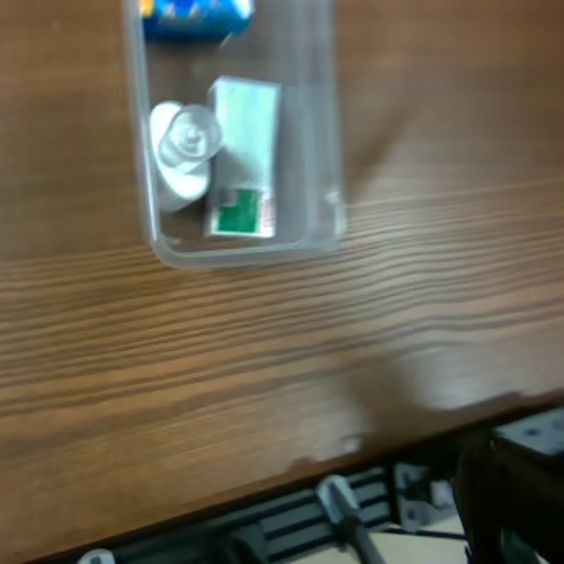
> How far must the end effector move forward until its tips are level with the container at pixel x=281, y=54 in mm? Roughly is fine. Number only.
406
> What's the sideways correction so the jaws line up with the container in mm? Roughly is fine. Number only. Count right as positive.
+56
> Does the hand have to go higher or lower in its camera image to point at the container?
up
